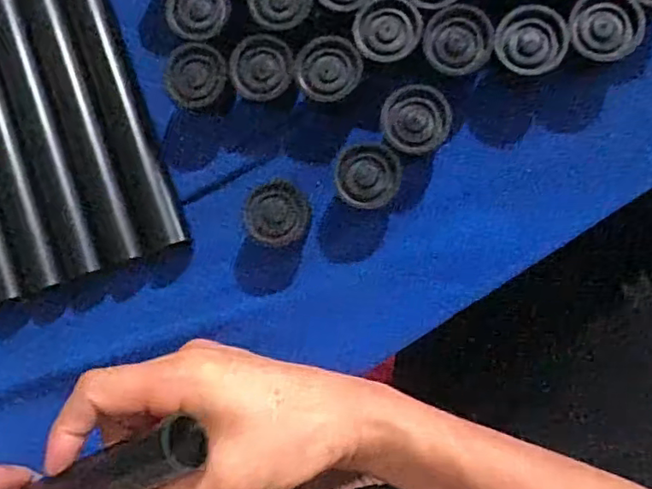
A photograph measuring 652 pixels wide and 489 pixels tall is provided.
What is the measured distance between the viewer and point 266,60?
317 mm

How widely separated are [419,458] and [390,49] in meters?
0.205

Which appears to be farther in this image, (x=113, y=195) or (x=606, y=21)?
(x=113, y=195)

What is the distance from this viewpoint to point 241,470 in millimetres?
259

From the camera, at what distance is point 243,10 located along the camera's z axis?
32.0 centimetres

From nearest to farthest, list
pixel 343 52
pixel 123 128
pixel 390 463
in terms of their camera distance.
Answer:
pixel 390 463
pixel 343 52
pixel 123 128

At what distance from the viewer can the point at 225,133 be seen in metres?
0.347

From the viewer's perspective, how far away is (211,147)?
1.144ft

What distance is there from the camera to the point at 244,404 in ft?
0.867

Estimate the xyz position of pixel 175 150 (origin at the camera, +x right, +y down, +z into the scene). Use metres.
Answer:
(-0.088, -0.055, 0.348)

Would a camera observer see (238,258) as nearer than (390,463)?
No

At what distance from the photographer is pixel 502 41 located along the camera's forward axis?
0.296m

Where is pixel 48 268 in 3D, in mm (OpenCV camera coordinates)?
(-159, 14, 343)

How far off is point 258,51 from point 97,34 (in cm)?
10.4

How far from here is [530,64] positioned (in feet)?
0.963

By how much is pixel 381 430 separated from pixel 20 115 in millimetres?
274

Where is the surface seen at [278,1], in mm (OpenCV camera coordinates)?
(-26, -130, 317)

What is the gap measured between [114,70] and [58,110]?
0.041 m

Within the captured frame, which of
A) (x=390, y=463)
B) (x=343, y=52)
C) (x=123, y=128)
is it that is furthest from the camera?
(x=123, y=128)

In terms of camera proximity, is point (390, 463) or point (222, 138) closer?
point (390, 463)

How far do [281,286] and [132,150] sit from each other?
0.377 feet

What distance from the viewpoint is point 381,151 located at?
305 mm

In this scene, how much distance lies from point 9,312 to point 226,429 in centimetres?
18.1
